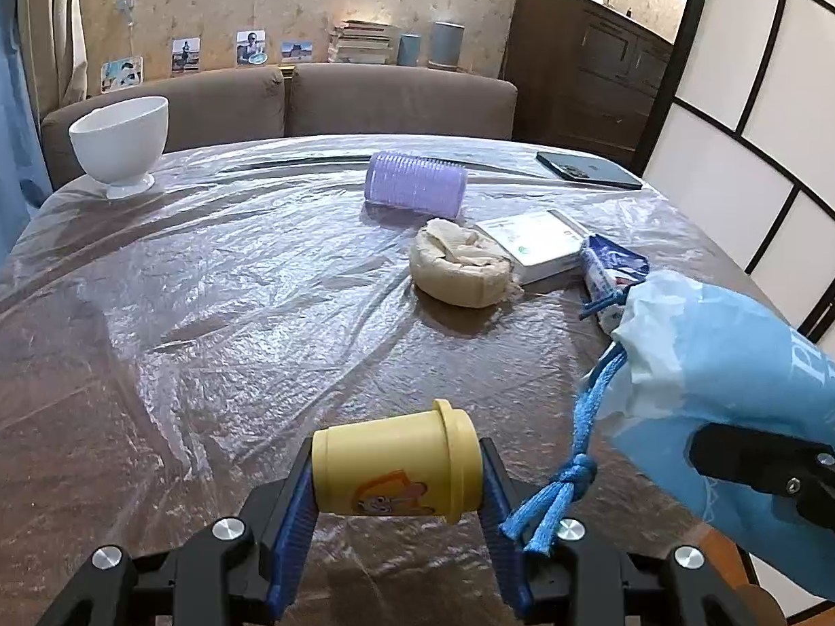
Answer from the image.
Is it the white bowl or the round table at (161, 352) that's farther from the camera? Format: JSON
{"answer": "white bowl"}
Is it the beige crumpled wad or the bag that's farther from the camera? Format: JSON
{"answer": "beige crumpled wad"}
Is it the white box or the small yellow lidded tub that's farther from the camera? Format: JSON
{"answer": "white box"}
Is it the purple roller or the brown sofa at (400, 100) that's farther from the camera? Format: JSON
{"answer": "brown sofa"}
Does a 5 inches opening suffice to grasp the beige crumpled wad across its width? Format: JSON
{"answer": true}
